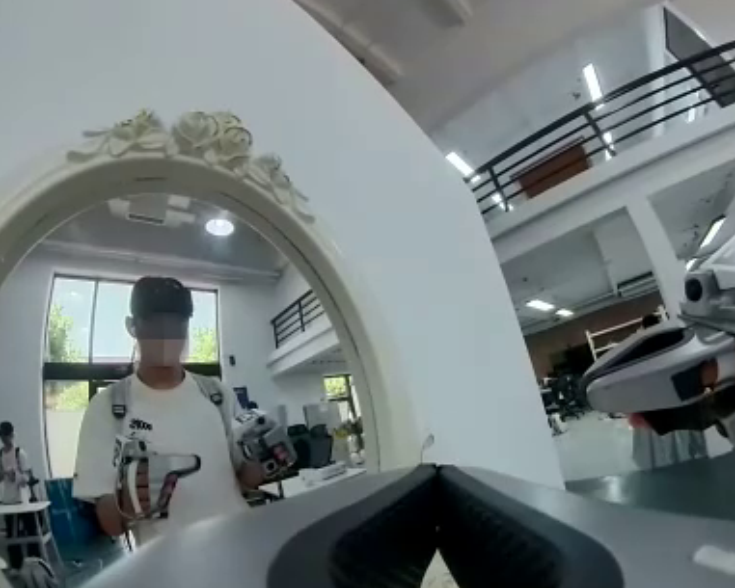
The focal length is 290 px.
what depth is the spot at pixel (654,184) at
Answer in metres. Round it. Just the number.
1.67
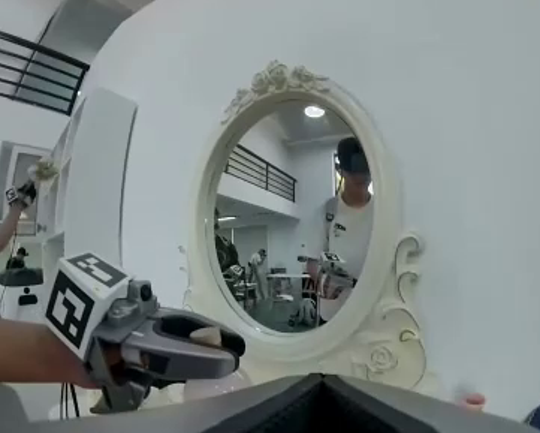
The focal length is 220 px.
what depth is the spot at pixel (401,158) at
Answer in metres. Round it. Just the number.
0.38
